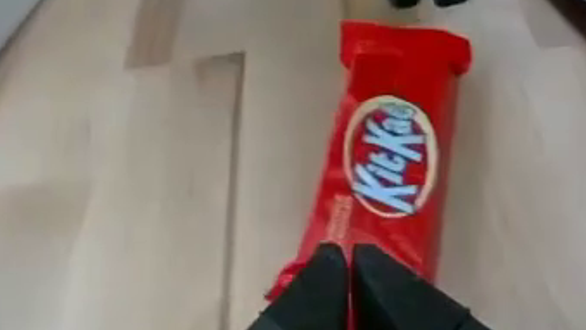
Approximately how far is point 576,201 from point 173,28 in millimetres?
141

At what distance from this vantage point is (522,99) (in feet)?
0.490

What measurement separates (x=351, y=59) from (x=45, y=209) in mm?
96

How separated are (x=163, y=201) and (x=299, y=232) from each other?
0.040 meters

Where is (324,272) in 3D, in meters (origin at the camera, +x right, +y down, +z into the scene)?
(0.005, 0.017, 0.090)

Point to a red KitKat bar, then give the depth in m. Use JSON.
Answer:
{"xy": [388, 173], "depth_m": 0.129}

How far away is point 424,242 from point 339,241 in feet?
0.060

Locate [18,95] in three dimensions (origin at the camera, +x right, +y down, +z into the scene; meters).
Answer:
(-0.095, -0.024, 0.193)

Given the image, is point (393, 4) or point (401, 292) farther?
point (393, 4)

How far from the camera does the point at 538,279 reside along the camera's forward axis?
0.119m

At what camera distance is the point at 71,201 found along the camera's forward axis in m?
0.159

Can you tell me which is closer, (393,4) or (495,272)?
(495,272)

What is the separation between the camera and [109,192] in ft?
0.520

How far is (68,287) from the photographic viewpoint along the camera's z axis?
0.465 feet

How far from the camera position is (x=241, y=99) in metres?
0.171

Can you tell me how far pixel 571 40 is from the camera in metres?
0.159

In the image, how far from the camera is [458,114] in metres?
0.151

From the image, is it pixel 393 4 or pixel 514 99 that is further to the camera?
pixel 393 4
